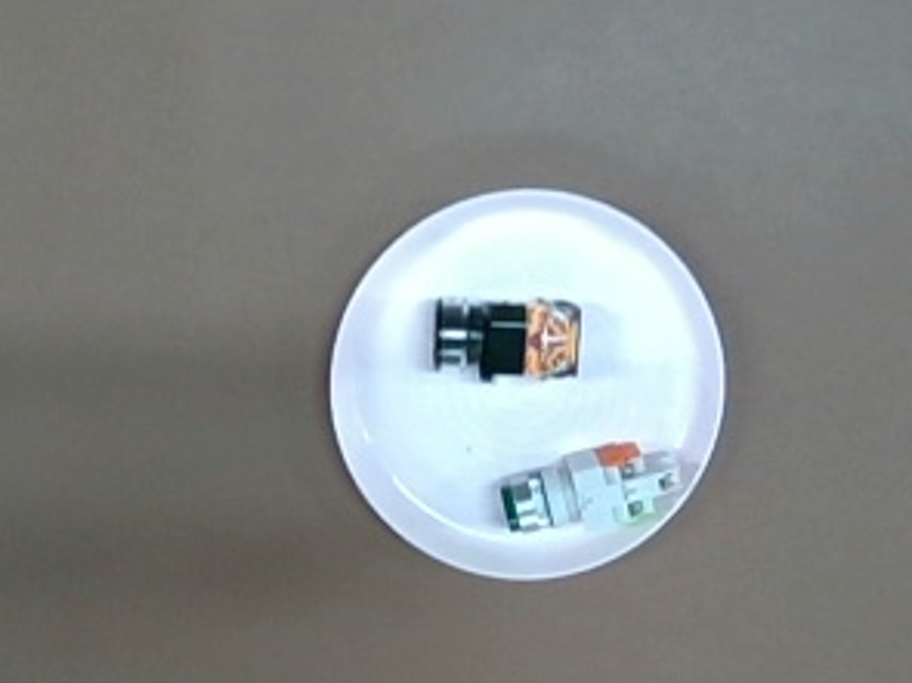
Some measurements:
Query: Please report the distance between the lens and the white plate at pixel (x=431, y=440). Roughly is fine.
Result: The white plate at pixel (x=431, y=440) appears at a camera distance of 58cm.
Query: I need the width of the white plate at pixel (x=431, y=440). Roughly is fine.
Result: From the image, the width of the white plate at pixel (x=431, y=440) is estimated at 18cm.
